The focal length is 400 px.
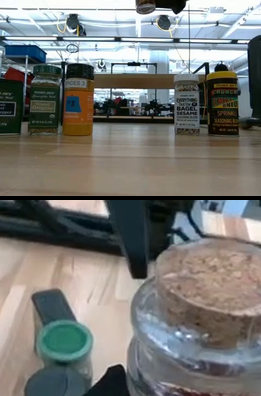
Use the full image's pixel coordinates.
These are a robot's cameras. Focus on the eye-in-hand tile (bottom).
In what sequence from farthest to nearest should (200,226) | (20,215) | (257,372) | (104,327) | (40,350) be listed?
1. (200,226)
2. (20,215)
3. (104,327)
4. (40,350)
5. (257,372)

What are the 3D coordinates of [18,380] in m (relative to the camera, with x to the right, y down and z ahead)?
(-0.116, 0.087, 0.427)

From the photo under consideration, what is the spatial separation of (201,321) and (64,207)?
648mm

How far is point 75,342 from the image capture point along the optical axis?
334 millimetres

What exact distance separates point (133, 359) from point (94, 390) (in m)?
0.011

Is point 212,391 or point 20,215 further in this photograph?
point 20,215

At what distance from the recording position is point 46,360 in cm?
32.3

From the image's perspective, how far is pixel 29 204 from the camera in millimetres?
577

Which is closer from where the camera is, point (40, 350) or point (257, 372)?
point (257, 372)

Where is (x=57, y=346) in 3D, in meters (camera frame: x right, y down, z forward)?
(-0.058, 0.039, 0.328)

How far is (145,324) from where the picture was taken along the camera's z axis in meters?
0.083

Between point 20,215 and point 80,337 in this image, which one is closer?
point 80,337

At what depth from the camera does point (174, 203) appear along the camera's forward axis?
21.09 inches

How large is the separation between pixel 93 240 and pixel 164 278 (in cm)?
53.4

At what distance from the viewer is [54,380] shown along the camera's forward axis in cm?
29.8

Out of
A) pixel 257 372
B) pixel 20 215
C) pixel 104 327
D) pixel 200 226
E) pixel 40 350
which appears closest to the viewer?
pixel 257 372

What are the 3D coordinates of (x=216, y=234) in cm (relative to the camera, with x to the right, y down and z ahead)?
(15.2, -11.2, 70.0)

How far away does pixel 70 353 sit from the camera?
0.324m

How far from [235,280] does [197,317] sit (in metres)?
0.013

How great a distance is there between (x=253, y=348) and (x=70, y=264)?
52.4 centimetres

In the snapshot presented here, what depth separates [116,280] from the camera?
1.873 feet

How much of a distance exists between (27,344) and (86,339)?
0.152 m

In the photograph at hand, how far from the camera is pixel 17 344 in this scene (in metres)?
0.463
